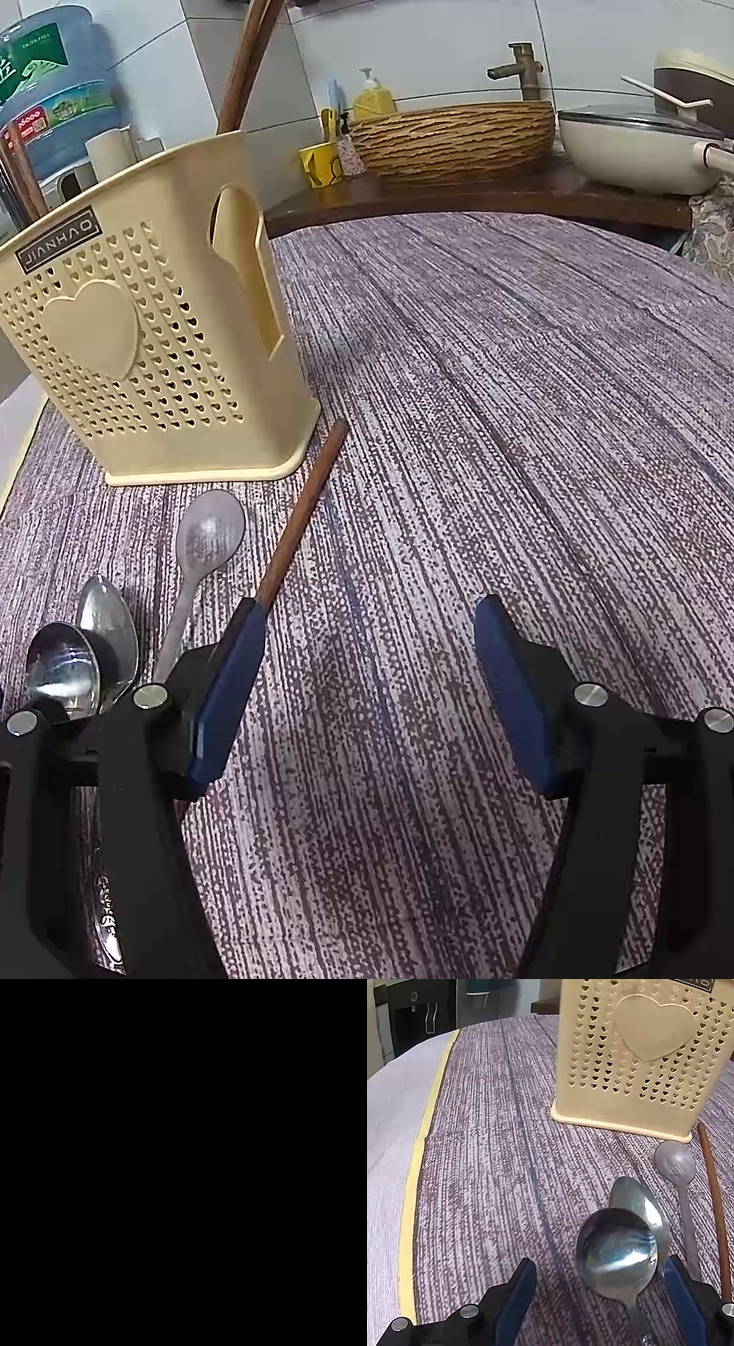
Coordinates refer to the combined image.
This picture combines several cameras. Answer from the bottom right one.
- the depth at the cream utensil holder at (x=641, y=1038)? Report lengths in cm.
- 15.7 centimetres
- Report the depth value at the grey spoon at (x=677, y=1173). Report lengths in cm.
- 16.9 centimetres
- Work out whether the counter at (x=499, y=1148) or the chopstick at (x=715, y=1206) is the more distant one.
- The counter
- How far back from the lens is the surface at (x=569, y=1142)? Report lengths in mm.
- 203 millimetres
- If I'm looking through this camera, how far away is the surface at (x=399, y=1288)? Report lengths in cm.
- 11.6 centimetres
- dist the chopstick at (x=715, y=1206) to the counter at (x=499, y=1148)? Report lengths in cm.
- 17.0 centimetres
